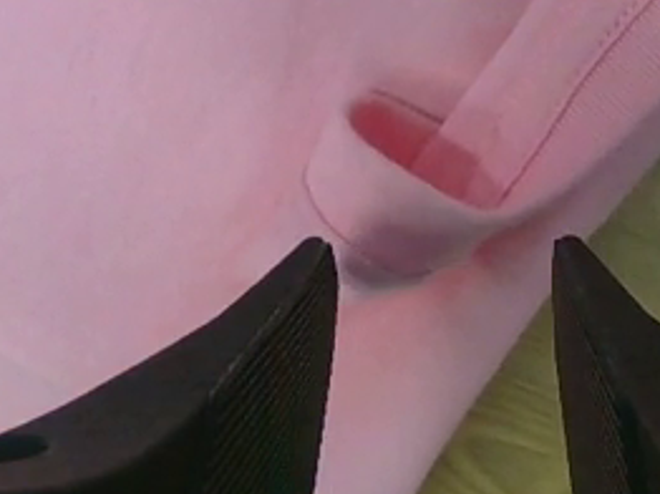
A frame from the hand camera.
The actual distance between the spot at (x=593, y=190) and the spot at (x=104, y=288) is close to 4 inches.
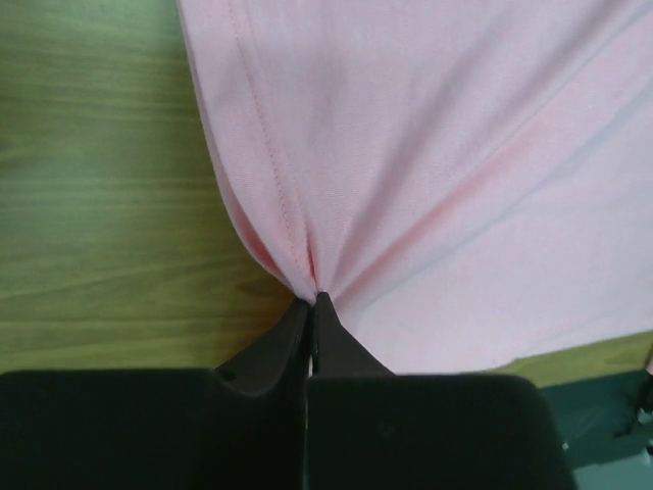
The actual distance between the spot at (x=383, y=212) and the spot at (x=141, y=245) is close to 5 inches.
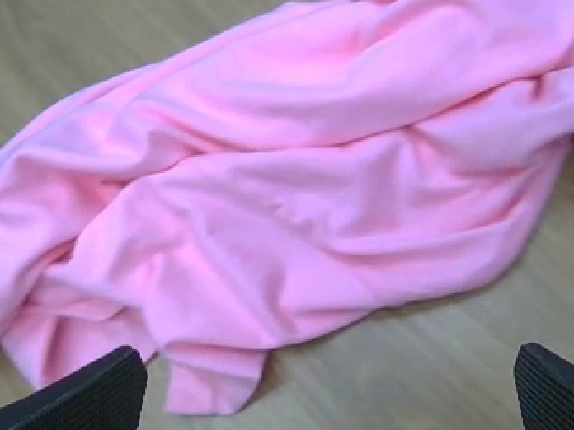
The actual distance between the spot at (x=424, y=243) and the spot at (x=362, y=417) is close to 3 inches.
